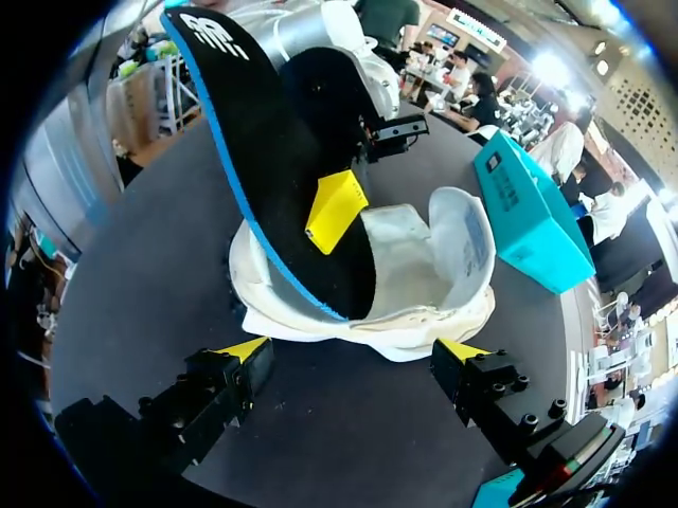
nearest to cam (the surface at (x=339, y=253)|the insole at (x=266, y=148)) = insole at (x=266, y=148)
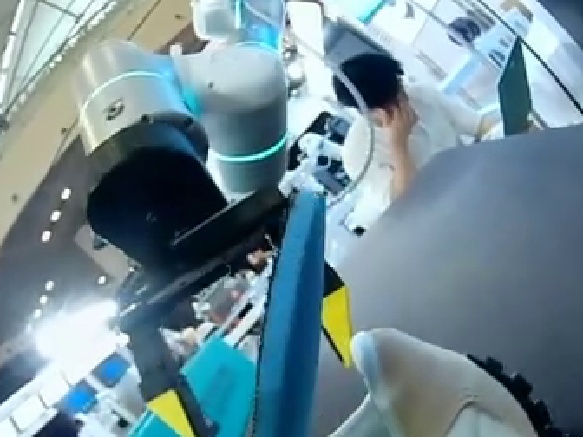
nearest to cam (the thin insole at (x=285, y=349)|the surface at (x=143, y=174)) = thin insole at (x=285, y=349)
